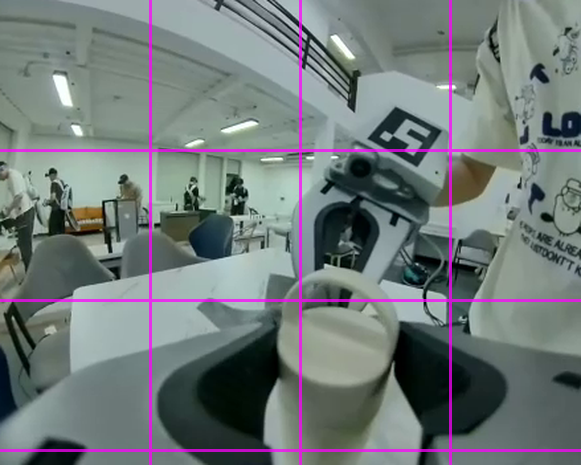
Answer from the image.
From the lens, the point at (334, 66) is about 3.16 meters away.
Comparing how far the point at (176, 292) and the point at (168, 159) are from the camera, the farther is the point at (168, 159).
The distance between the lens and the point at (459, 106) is 2.27 meters.
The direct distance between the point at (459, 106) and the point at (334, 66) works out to 2.51 meters.
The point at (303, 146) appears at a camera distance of 5.24 meters.
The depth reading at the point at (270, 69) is 2.00 meters.
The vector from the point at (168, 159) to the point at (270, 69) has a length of 4.71 meters.
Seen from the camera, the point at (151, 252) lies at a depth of 0.90 meters.
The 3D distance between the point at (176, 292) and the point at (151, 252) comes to 0.59 meters.
